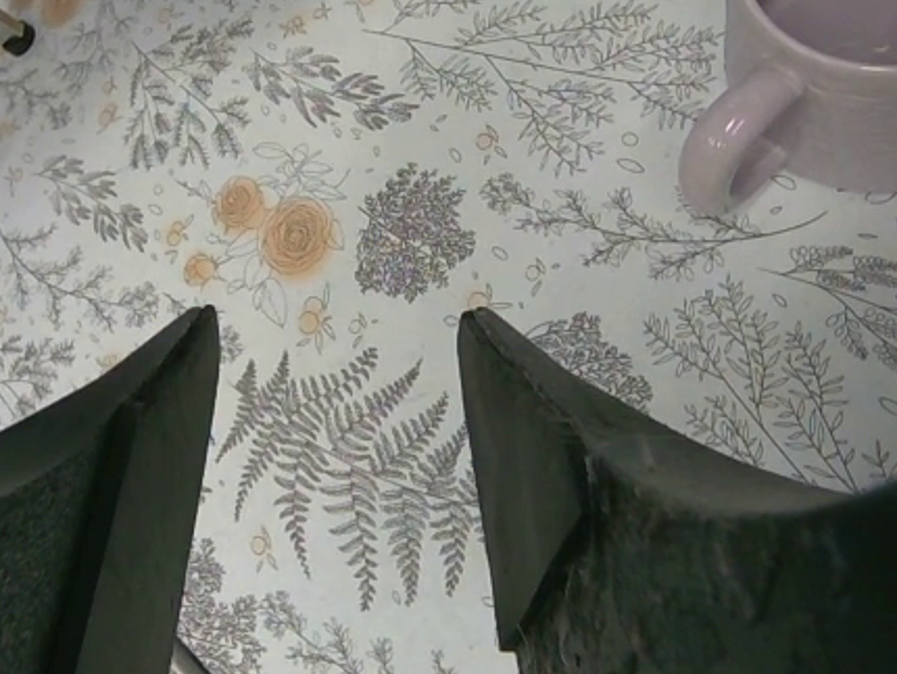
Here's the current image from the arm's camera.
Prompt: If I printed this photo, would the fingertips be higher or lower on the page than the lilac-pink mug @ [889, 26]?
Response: In the photo, the fingertips appear lower than the lilac-pink mug @ [889, 26].

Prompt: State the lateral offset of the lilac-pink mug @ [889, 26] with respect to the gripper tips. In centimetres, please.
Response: Taken left-right from the claw, the lilac-pink mug @ [889, 26] is located 20.1 centimetres to the right.

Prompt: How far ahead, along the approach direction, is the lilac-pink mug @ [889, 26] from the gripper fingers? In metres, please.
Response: The axial distance from the jaws to the lilac-pink mug @ [889, 26] is 0.165 metres.

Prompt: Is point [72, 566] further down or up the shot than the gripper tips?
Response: Point [72, 566] is further down in the shot.

